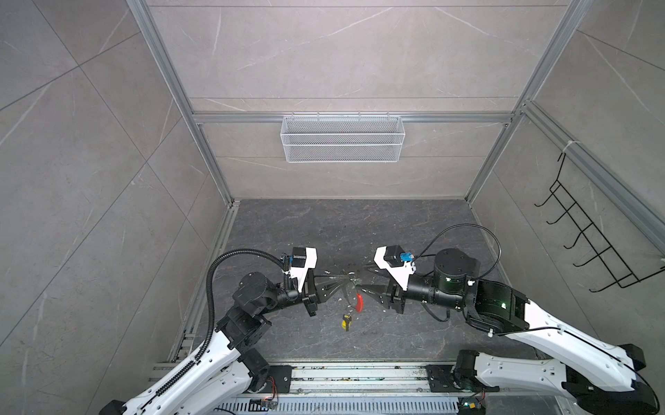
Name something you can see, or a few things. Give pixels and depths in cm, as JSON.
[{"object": "aluminium base rail", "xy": [308, 378], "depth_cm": 76.4}, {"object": "black wire hook rack", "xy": [574, 212], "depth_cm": 73.4}]
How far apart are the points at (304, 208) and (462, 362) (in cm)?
84.1
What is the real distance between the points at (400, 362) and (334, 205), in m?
0.697
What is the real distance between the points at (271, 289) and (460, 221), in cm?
95.5
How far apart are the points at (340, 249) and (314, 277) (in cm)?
50.9
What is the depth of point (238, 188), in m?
1.221
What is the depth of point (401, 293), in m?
0.471
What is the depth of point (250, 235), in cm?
109.1
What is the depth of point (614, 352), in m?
0.408
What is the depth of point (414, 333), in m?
0.840
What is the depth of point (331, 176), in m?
1.168
